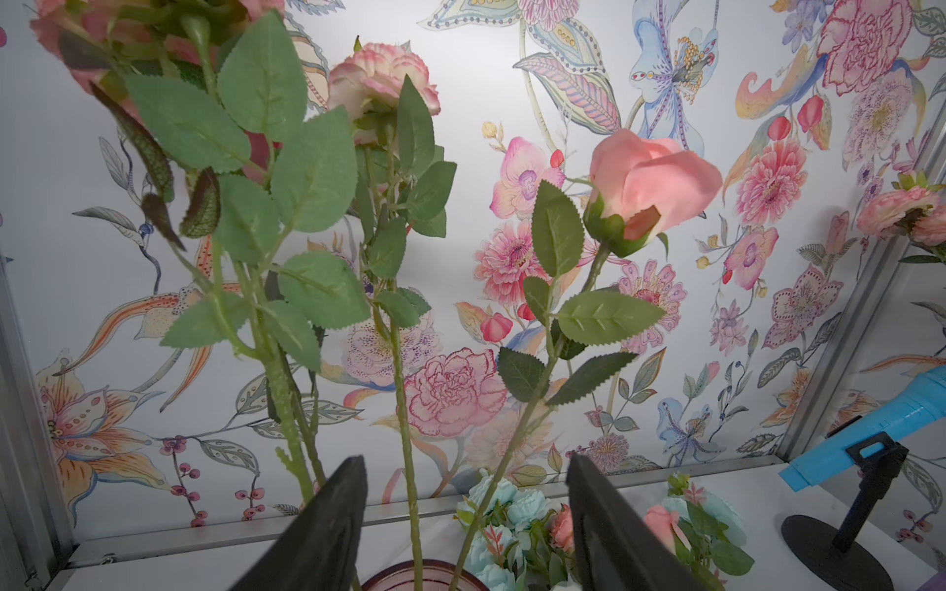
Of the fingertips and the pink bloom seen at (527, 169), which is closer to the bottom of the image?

The fingertips are closer to the bottom edge than the pink bloom seen at (527, 169).

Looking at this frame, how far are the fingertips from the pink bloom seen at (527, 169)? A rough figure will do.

Something like 35 centimeters.

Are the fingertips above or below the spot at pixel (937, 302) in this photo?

The fingertips appear below the spot at pixel (937, 302) in the photo.

